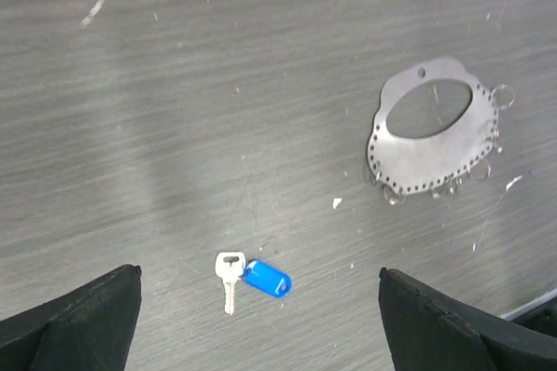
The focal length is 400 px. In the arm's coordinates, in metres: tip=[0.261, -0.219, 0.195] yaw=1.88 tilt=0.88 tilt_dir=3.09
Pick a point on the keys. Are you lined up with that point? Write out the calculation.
Keys: at (253, 277)
Spot straight below the gripper: (172, 235)
Gap right in the image ≈ 0.066 m
Gap up in the image ≈ -0.038 m
Image right, in the arm's axes = (cos(yaw), sin(yaw)) = (cos(1.88), sin(1.88)) = (-0.304, 0.953)
Image up, in the arm's axes = (-sin(yaw), cos(yaw)) = (-0.953, -0.304)
Move = gap right × image right + gap up × image up = 0.066 × (-0.304, 0.953) + (-0.038) × (-0.953, -0.304) = (0.016, 0.074) m
New position = tip + move = (0.261, -0.219) + (0.016, 0.074) = (0.277, -0.145) m
Length of the move = √(0.016² + 0.074²) = 0.076 m
Lined up (within 0.02 m)? 0.076 ≥ 0.02, so no
